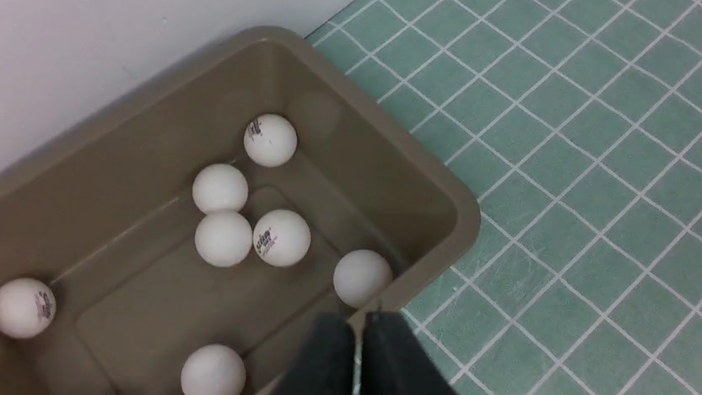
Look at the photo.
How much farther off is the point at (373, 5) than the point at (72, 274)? The gap is 13 cm.
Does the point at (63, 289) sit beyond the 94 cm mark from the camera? No
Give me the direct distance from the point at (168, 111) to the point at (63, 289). About 14 cm.
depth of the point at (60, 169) Roughly 49 cm.
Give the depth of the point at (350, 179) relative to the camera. Approximately 56 cm.
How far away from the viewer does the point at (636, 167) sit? I'd estimate 58 cm.
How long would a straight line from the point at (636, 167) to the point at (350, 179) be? Just about 22 cm.
